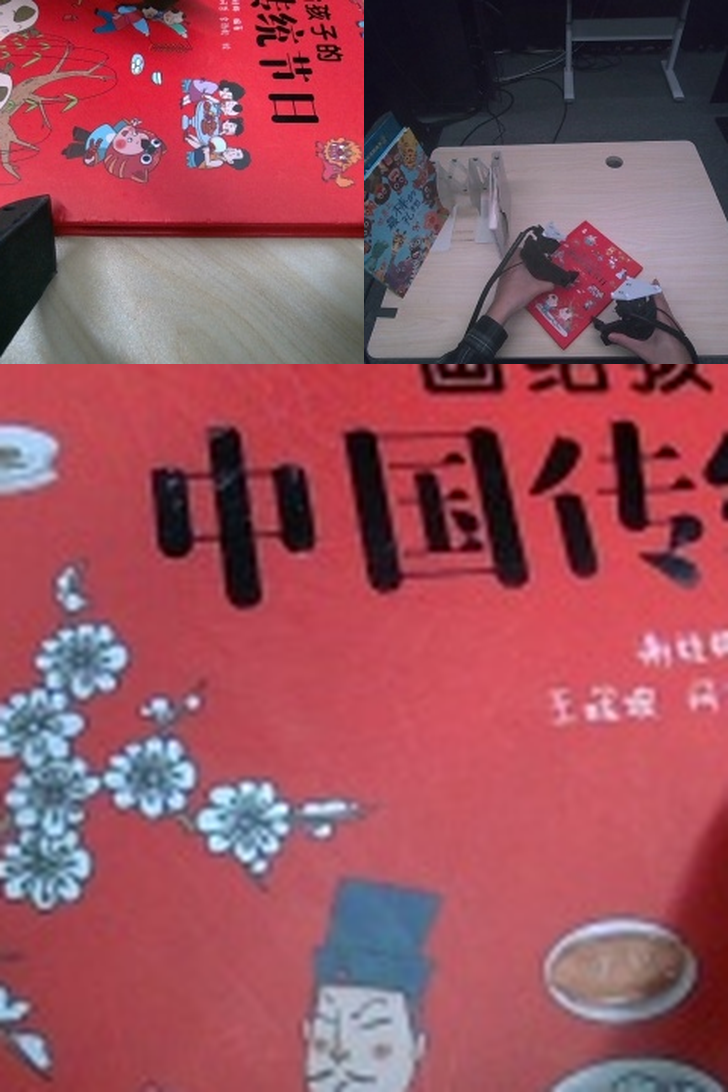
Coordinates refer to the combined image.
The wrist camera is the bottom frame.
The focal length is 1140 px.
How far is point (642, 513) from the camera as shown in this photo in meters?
0.104

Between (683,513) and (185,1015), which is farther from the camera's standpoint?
(683,513)

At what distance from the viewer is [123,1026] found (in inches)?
3.25

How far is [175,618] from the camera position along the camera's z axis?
92 millimetres

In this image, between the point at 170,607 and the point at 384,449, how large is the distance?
0.025m

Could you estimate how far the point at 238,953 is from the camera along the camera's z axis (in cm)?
8.6

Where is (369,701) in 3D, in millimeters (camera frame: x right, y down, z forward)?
(0, -2, 93)

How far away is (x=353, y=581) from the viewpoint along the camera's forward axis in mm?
96

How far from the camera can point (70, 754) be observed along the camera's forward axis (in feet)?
0.285

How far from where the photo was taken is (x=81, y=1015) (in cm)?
8.2

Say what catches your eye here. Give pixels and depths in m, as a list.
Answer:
- cover (495, 707): 0.096 m

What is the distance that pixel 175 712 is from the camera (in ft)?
0.294

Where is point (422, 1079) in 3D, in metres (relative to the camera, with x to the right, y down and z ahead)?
(0.004, 0.026, 0.086)

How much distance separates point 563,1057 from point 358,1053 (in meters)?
0.016

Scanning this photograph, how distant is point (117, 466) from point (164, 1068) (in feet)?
0.160
